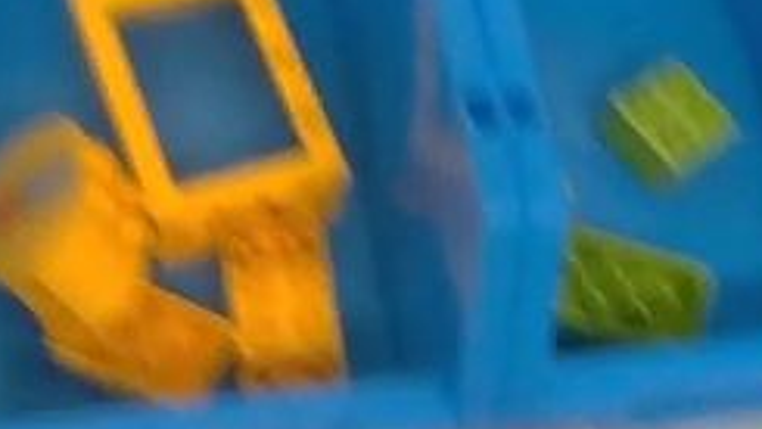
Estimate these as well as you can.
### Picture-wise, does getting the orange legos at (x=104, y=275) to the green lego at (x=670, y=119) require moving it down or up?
up

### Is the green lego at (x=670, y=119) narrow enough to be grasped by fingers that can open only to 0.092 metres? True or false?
True.

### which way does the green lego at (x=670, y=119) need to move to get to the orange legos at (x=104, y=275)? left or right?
left

